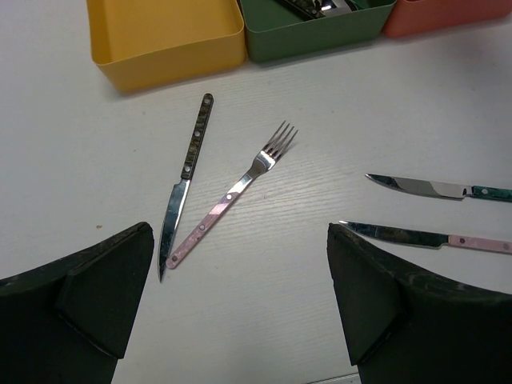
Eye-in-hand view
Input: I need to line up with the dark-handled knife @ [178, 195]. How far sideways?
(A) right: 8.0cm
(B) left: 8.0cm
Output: (B)
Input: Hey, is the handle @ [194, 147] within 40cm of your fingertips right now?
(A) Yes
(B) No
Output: (A)
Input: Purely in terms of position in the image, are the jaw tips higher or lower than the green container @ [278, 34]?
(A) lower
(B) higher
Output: (A)
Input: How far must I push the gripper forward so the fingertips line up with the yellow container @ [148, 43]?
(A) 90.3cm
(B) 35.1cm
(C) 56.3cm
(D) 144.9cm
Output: (B)
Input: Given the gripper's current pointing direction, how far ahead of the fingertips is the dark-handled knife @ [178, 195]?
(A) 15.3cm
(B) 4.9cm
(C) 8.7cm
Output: (A)
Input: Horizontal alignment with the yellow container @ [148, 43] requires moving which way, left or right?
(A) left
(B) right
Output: (A)
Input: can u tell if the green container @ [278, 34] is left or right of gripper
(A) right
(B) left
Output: (A)
